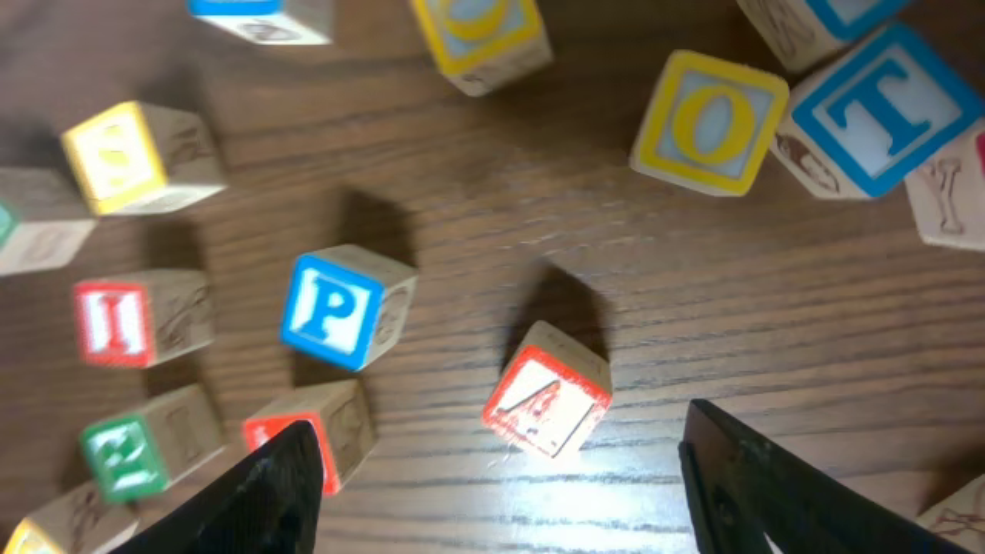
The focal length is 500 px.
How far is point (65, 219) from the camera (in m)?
0.19
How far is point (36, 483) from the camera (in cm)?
23.6
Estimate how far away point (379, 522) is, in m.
0.20
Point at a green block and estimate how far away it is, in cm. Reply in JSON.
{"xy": [120, 451], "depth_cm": 18.2}
